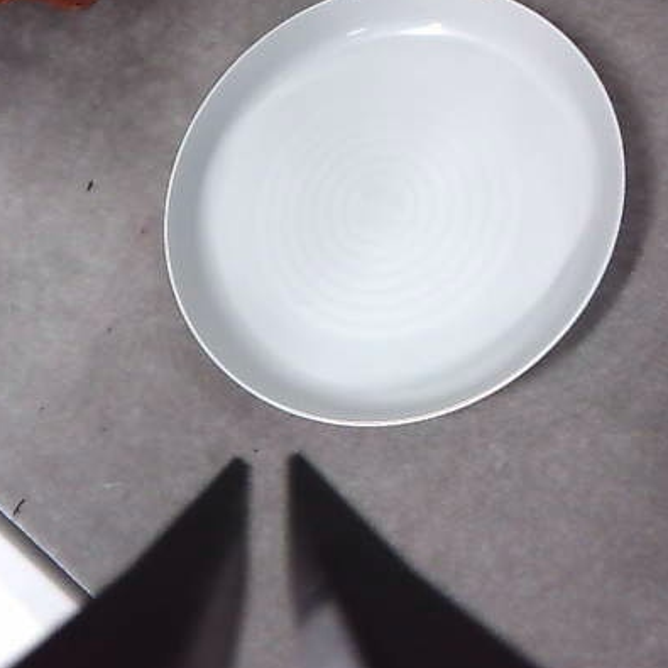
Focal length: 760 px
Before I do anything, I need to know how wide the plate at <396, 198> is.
~18.5 centimetres.
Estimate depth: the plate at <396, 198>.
~31.5 centimetres.
